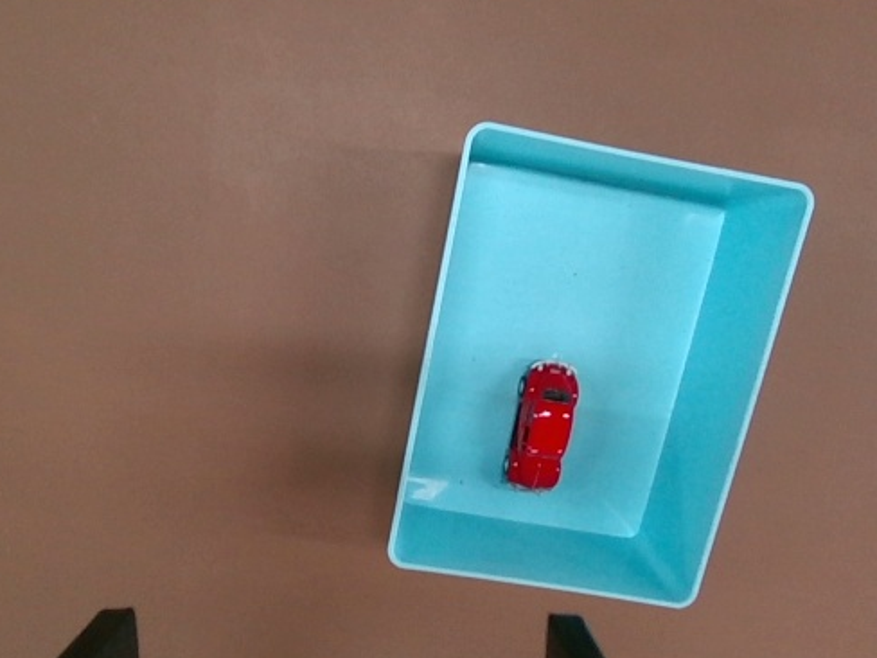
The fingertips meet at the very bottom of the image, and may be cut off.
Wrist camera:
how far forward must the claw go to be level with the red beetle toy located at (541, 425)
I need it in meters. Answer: About 0.393 meters along the axis.
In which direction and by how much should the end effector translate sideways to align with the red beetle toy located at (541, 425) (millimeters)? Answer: Looks like 133 millimeters right.
